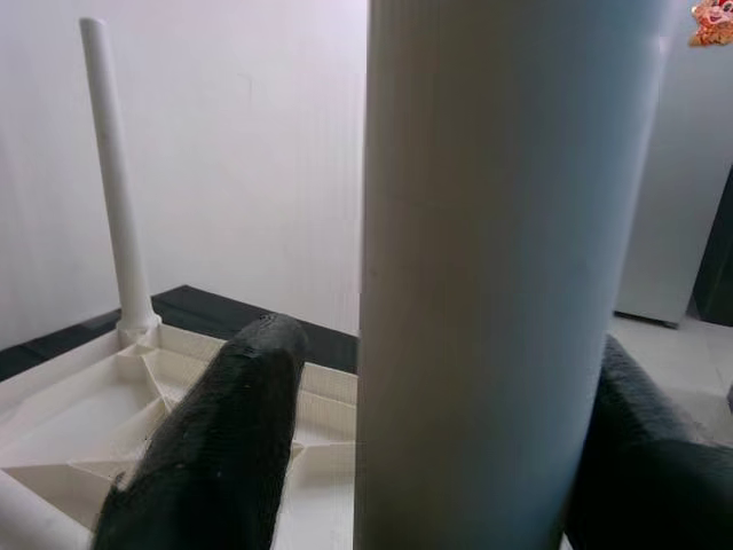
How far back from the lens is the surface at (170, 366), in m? It's about 0.519 meters away.
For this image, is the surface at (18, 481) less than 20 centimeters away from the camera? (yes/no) no
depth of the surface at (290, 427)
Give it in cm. I'd say 8.4 centimeters.
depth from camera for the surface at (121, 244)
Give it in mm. I'd estimate 518 millimeters.
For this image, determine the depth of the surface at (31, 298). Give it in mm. About 560 millimeters.
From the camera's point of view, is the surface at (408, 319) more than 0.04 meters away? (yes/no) yes
